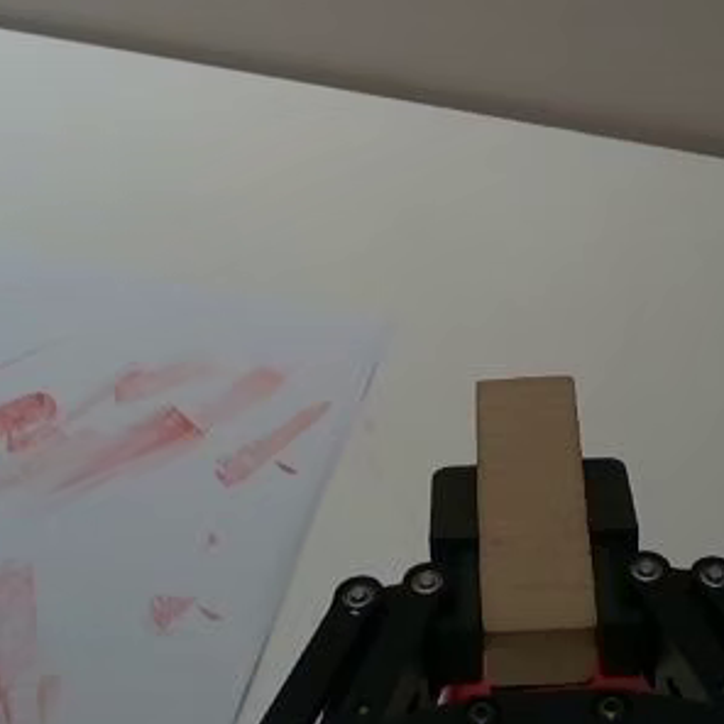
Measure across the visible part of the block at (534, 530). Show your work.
Actual size ≈ 1.7 cm
Edges: (478, 533), (591, 528)
Size in the image = √((591 − 478)² + (533 − 528)²) = 113 px
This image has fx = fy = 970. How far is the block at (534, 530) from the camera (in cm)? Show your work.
Depth = focal length × actual size / size in the image = 970 × 1.7 / 113 = 14.6 cm
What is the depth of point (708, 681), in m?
0.122
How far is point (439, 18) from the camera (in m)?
0.407
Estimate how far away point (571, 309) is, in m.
0.346
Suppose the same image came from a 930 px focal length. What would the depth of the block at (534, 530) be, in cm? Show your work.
Depth = focal length × actual size / size in the image = 930 × 1.7 / 113 = 14.0 cm
